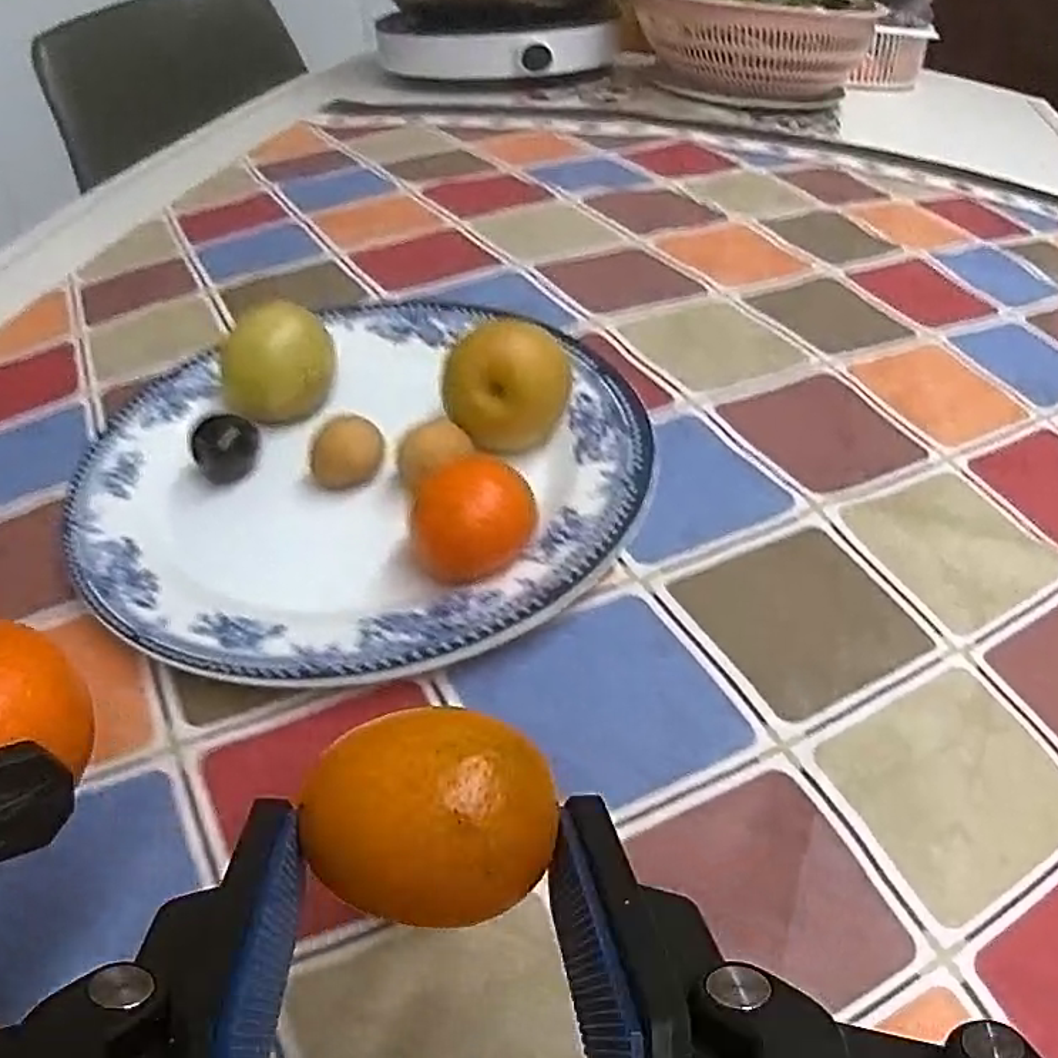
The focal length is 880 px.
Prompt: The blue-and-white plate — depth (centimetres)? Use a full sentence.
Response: From the lens, the blue-and-white plate is about 28.9 cm away.

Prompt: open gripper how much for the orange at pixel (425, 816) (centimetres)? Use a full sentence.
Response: The real-world width of the orange at pixel (425, 816) is close to 3.6 cm.

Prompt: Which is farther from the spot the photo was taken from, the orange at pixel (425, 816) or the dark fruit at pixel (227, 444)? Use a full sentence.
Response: Of the orange at pixel (425, 816) and the dark fruit at pixel (227, 444), the camera is farther from the dark fruit.

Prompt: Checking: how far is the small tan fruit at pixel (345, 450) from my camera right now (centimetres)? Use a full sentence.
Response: From where the picture was taken, the small tan fruit at pixel (345, 450) is about 30.7 cm away.

